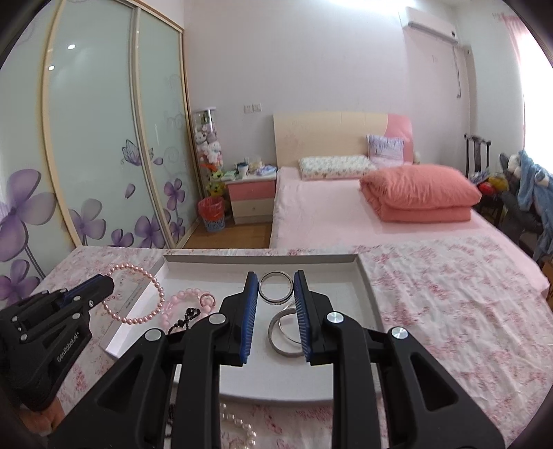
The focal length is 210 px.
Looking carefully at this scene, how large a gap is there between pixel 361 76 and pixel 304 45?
658mm

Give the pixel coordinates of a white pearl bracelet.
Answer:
[244,426]

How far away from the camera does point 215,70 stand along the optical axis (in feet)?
5.578

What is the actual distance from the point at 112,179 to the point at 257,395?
1.362 metres

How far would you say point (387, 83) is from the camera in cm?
165.2

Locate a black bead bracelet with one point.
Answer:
(186, 316)

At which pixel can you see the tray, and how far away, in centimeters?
[366, 286], 25.2 centimeters

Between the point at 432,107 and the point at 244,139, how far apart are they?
87.02 inches

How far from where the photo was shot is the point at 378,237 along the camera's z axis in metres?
0.925

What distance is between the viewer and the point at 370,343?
6.3 centimetres

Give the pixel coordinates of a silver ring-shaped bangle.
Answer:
(275,287)

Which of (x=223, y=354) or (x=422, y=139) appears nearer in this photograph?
(x=223, y=354)

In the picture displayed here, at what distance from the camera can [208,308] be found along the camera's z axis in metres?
0.256

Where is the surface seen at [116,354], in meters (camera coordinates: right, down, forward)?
(-0.206, 0.168, 0.176)

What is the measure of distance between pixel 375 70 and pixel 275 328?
241.6 centimetres

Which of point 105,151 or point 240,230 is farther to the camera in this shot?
point 240,230

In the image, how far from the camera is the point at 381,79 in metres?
1.637

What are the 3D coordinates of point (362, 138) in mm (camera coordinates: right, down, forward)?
(857, -856, 1881)

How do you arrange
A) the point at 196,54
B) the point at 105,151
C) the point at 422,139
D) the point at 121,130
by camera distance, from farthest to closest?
the point at 422,139
the point at 196,54
the point at 121,130
the point at 105,151

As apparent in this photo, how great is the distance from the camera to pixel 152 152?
137.8 cm

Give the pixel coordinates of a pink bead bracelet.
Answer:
(186, 296)

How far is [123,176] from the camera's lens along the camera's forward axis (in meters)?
1.097
